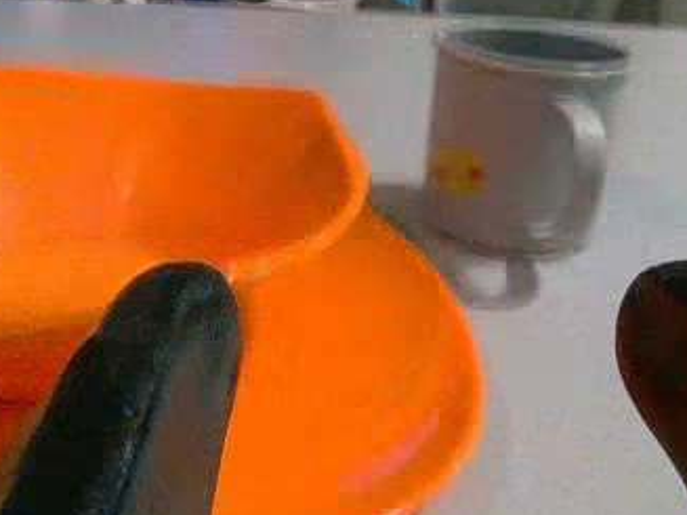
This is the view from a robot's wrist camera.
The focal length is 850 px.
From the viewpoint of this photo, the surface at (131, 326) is 7.8 cm away.
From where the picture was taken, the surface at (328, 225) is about 20.7 cm away.
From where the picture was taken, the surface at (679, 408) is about 9.2 cm away.
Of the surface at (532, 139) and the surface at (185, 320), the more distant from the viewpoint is the surface at (532, 139).
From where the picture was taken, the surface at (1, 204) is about 29.7 cm away.
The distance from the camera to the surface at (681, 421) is 9.1 cm.
